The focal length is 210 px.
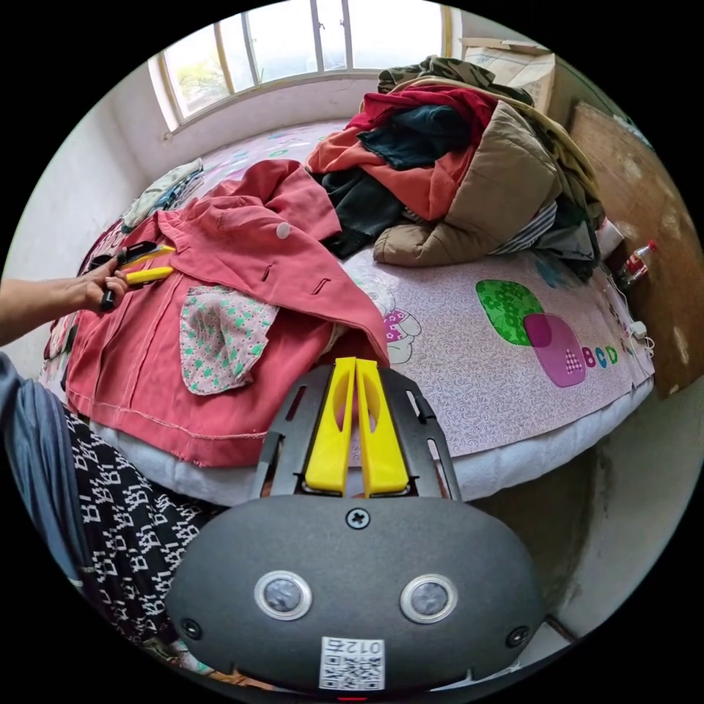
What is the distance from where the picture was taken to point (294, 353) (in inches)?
9.63

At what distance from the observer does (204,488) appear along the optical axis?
0.669 feet

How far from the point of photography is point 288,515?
4.4 cm

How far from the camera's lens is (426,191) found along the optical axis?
0.299 meters

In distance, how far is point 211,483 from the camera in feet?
0.675

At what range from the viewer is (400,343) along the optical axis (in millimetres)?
283

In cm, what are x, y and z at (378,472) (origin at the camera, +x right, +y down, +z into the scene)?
(0.8, 3.8, 6.2)

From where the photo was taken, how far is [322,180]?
405 millimetres

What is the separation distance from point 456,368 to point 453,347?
0.104 feet

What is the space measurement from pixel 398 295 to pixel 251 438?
287mm

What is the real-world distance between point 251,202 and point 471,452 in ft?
2.108

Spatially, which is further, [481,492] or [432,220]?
[432,220]

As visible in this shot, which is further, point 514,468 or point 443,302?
point 443,302

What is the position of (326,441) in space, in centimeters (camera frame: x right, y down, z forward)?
(-1.0, 3.1, 7.1)

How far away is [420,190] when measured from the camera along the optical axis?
30.2 cm

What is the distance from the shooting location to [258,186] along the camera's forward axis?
387mm

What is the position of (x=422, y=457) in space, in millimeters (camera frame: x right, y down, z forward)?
(24, 35, 65)

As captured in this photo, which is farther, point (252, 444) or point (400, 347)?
point (400, 347)

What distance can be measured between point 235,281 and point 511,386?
1.597 ft

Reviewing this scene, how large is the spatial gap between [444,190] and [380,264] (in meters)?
0.191

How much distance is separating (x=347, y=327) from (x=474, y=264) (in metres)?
0.301
